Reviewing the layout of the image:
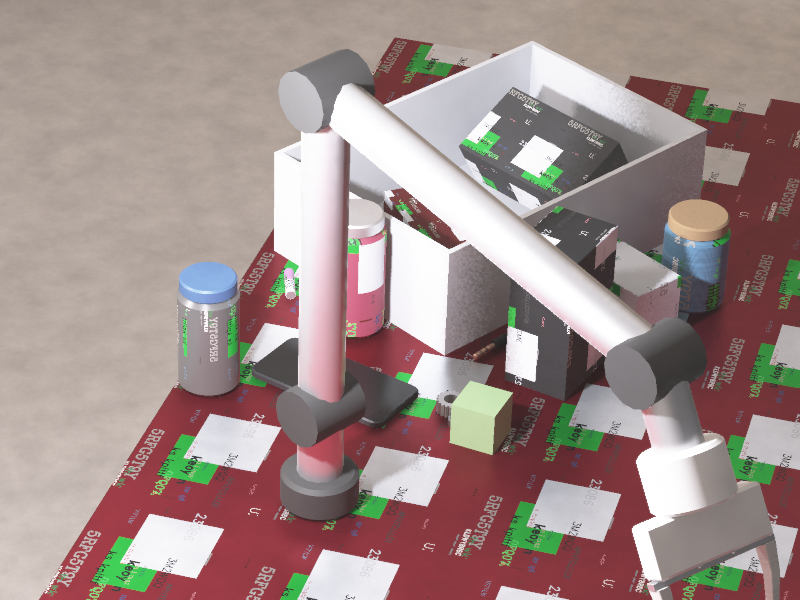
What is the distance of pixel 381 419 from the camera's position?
275.8 centimetres

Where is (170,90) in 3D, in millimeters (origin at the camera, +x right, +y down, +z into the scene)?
(-397, -363, 4952)

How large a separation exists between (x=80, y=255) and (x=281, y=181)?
157.7cm

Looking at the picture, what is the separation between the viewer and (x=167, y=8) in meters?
5.207

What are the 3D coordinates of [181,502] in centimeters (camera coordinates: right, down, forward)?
(-20.3, 18.8, 265.2)

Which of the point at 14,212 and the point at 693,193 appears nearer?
the point at 693,193

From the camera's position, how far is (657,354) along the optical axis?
224.8cm

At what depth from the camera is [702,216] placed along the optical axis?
9.542ft

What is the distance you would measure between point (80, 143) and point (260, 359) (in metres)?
2.004

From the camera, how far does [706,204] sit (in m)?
2.928

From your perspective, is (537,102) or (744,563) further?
(537,102)

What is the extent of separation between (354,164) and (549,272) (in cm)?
77.3

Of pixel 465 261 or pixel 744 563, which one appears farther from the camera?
pixel 465 261

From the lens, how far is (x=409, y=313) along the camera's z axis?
2886 mm

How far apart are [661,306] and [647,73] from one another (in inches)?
87.77

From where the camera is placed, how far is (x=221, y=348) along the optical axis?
276.1 cm

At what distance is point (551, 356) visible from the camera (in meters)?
2.788
